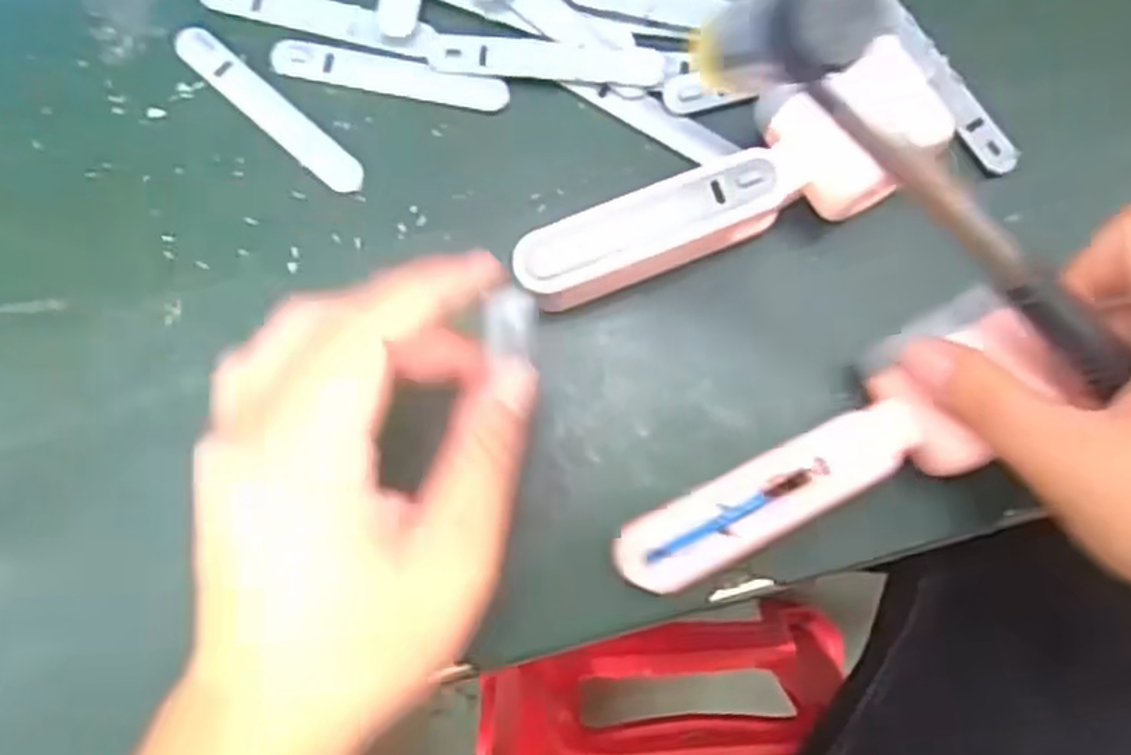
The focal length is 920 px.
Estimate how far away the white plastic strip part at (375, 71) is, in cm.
37.2
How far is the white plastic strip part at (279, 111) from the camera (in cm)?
36.9
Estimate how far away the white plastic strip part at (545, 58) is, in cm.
37.3
